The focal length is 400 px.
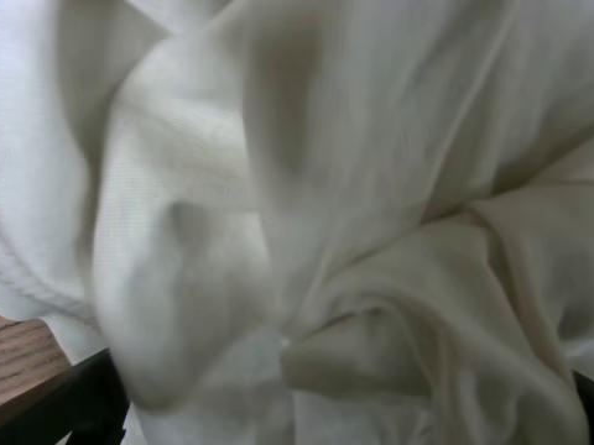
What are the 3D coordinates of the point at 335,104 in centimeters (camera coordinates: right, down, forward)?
(0.9, -2.6, 8.7)

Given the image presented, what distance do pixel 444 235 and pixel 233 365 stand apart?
5.5 cm

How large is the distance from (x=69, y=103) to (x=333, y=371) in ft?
0.26

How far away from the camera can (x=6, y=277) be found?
0.09 m

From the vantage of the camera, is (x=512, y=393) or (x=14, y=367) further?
(x=14, y=367)

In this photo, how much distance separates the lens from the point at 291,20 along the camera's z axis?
84mm

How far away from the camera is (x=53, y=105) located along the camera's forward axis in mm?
83

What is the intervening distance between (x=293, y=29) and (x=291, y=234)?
43 millimetres

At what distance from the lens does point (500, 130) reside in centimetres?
9.7

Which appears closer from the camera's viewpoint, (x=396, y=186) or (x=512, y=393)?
(x=512, y=393)

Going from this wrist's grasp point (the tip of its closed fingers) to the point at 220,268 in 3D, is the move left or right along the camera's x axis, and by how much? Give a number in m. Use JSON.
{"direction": "left", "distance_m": 0.022}

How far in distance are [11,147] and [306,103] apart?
0.06m

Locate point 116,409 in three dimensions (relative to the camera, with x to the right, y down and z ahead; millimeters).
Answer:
(-40, 42, 92)

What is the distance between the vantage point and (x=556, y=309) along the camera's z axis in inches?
3.25

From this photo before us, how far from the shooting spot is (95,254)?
88 millimetres

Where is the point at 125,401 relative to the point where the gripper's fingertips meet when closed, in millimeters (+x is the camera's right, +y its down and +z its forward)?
(-46, 8, 2)

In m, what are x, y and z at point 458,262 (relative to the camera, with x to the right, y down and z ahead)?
(0.034, 0.008, 0.082)

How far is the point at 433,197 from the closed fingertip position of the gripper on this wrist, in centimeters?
4.9

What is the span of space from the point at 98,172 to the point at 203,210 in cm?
2.4

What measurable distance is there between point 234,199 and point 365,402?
52 millimetres

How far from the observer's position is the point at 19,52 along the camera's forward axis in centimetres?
8.0

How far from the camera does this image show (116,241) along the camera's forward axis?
8.6 cm

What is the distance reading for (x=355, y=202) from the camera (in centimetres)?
9.0
